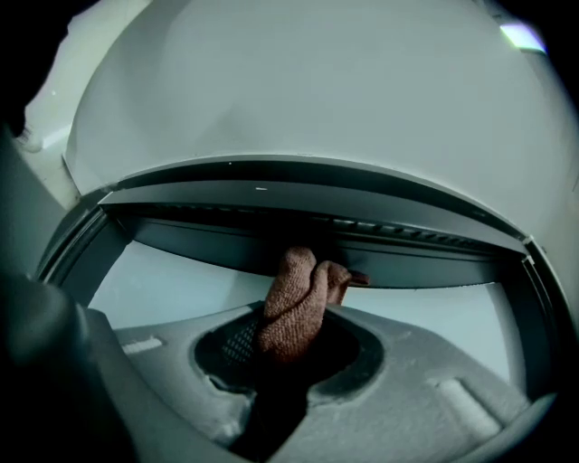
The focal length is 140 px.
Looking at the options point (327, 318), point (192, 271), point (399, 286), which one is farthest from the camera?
point (192, 271)

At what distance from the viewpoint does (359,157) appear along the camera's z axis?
5.04 inches

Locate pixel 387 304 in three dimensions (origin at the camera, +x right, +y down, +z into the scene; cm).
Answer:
(9.8, 7.4, 11.1)

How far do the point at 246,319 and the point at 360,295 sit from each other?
0.354ft

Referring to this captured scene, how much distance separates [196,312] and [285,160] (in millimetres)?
165

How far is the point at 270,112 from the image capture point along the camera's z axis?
11.4 centimetres

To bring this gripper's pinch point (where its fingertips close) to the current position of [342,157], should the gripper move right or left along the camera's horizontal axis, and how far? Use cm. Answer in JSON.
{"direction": "right", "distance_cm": 6.3}

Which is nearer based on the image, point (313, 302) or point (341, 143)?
point (313, 302)

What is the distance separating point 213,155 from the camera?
0.487 ft

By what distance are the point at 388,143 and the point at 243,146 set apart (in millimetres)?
160

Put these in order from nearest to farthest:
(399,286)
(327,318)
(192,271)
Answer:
1. (327,318)
2. (399,286)
3. (192,271)

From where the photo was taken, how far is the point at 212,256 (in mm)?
131

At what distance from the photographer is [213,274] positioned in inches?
5.35

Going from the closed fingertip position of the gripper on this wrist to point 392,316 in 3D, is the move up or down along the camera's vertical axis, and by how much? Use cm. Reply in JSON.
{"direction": "down", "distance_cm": 3.1}

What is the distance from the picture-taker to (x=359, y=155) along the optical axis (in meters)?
0.13

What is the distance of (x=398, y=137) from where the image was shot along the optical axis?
0.343ft

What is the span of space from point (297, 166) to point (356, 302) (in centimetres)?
13.7

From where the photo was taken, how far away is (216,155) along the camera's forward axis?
148mm

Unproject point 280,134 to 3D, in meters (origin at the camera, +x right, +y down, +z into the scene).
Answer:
(-0.010, -0.102, 0.127)

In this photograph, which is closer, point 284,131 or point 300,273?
point 300,273

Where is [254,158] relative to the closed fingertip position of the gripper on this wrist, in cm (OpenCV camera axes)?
(-2.7, -12.2, 1.5)

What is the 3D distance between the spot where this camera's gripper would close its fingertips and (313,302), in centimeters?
4.2

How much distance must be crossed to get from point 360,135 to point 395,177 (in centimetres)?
5.6

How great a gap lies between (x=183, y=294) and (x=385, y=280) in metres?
0.21

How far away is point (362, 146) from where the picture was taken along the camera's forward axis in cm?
12.0

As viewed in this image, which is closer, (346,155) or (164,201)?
(164,201)

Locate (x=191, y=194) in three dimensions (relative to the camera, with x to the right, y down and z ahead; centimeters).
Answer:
(-6.7, -2.4, 8.0)
